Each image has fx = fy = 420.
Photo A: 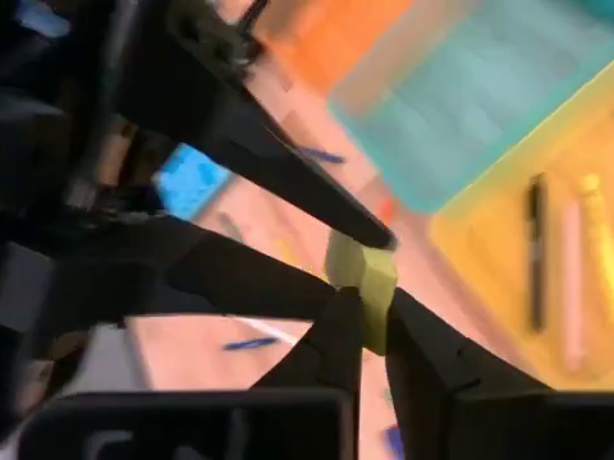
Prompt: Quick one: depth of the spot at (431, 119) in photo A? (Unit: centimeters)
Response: ~46 centimeters

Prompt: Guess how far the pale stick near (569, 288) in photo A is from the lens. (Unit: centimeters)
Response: ~34 centimeters

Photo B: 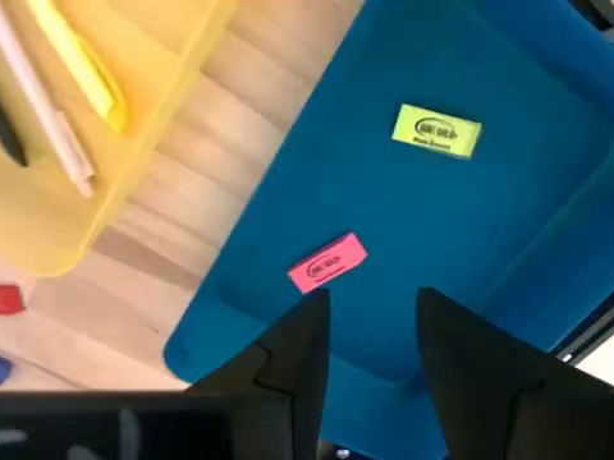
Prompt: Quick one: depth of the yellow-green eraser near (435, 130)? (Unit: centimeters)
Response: ~24 centimeters

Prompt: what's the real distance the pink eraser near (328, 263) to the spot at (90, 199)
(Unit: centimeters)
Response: ~15 centimeters

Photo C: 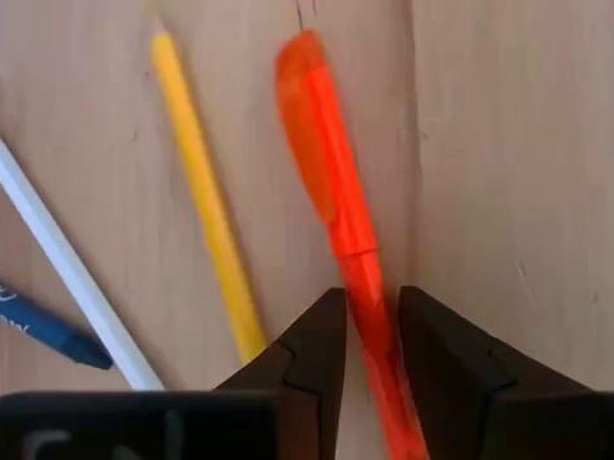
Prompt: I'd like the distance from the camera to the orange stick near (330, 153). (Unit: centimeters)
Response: ~10 centimeters

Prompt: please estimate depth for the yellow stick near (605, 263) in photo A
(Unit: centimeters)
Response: ~33 centimeters

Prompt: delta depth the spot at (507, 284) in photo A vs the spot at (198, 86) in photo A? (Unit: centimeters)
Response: ~27 centimeters

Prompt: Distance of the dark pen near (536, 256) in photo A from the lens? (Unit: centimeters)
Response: ~36 centimeters

